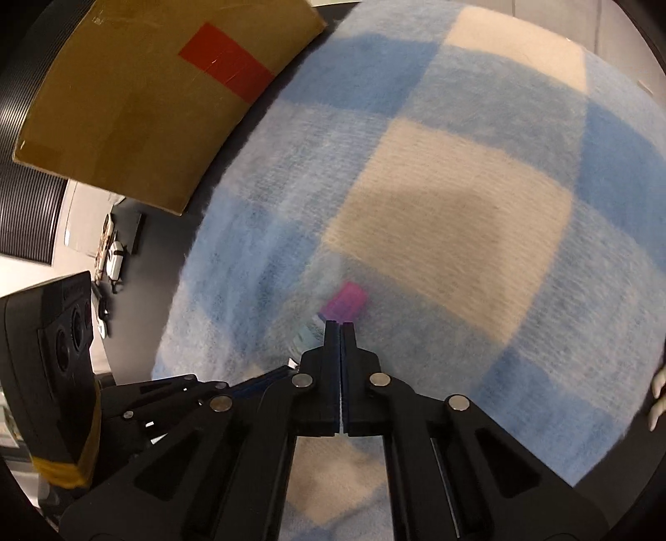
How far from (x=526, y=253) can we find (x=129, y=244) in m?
0.479

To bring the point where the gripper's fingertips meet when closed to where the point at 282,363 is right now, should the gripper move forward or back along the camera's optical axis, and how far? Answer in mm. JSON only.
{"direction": "forward", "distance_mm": 33}

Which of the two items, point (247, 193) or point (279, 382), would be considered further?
point (247, 193)

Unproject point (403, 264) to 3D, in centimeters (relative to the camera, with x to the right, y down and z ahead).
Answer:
(3.8, 0.0, 13.7)

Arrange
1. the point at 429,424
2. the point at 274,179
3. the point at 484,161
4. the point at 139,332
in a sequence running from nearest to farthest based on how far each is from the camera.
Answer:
the point at 429,424
the point at 484,161
the point at 274,179
the point at 139,332

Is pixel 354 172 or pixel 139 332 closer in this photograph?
pixel 354 172

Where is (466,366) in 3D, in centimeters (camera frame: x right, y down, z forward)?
(6.9, 5.4, 11.4)

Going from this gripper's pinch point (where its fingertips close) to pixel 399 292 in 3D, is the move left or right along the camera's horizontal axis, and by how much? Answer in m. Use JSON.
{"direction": "right", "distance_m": 0.035}

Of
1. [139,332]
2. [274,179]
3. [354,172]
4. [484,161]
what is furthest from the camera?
[139,332]

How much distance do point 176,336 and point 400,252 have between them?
0.232 metres

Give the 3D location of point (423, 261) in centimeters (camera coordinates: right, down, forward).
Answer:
(4.8, -0.1, 13.2)

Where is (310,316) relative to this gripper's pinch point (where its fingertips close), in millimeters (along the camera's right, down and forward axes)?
(-16, -3, 27)

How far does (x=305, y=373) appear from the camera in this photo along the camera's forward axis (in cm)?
8.3

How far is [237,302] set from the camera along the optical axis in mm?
186

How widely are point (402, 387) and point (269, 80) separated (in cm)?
28.9

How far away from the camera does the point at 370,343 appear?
0.455 feet

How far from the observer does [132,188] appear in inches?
7.27

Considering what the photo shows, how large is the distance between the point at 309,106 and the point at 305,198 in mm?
87

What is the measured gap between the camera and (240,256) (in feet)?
0.626

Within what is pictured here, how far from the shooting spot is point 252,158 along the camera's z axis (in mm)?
203

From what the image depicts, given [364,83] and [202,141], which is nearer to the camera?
[364,83]

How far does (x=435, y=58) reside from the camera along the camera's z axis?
5.56 inches

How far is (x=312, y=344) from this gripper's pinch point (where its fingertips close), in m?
0.029

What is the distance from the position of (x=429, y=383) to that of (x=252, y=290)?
0.134 metres

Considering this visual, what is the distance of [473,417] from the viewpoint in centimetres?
5.6

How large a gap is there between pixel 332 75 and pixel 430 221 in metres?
0.158

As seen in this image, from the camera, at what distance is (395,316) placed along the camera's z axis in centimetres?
13.5
